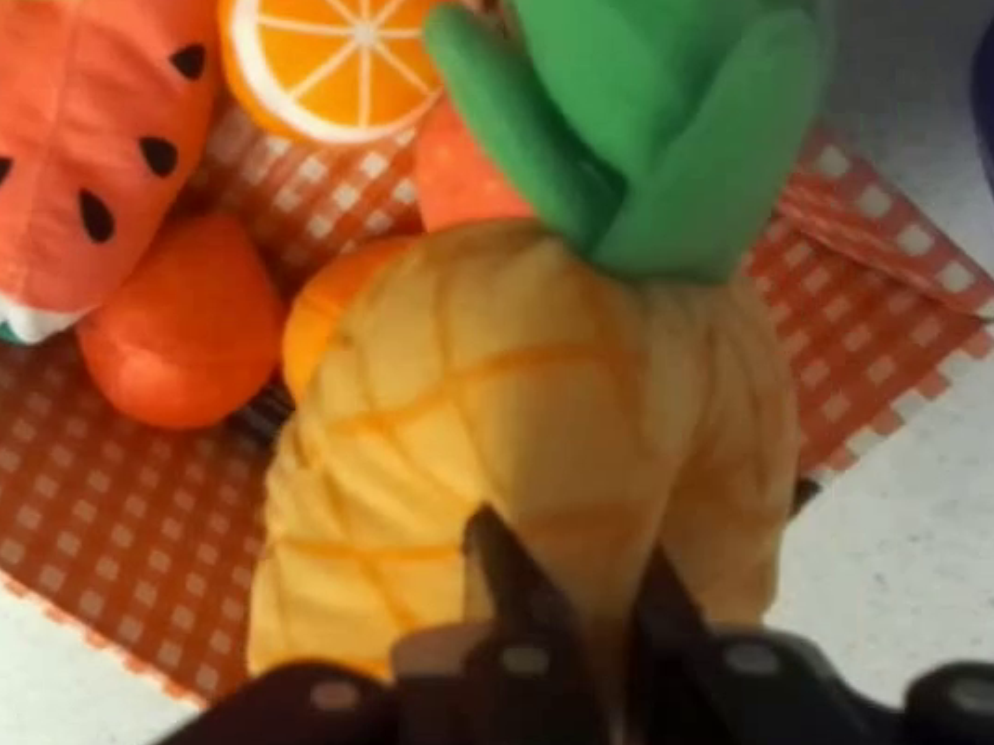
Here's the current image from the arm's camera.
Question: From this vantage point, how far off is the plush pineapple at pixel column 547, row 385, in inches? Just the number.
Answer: 6.2

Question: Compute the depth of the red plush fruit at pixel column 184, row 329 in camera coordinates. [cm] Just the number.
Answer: 30.7

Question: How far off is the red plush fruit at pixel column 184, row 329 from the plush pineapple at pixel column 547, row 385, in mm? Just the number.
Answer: 161

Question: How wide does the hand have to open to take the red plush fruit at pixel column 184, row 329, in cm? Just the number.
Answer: 4.9

